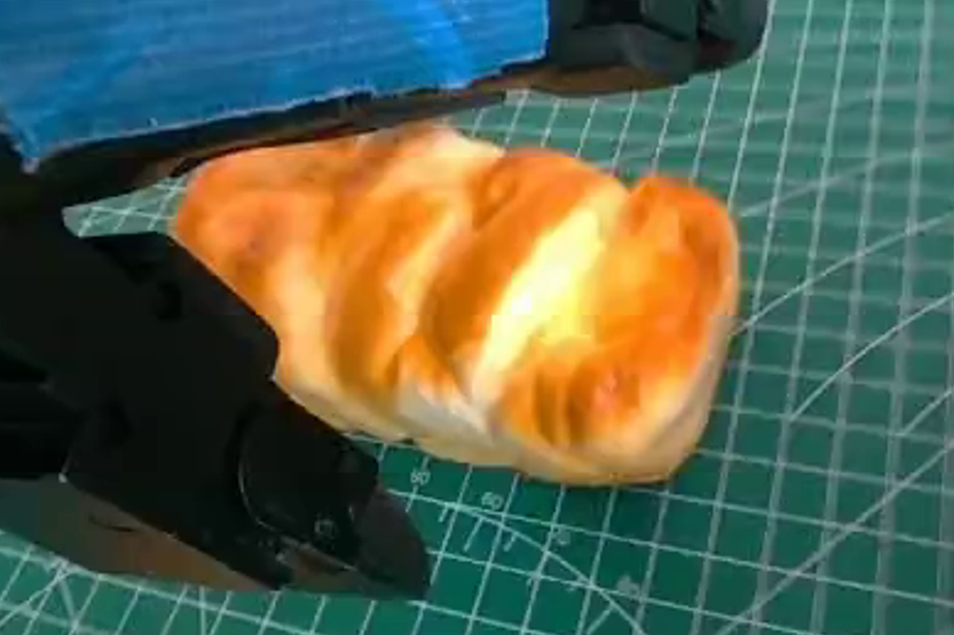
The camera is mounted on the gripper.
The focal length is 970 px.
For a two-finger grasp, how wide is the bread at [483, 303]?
5.6 cm.
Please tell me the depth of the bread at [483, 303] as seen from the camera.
15.5 cm.
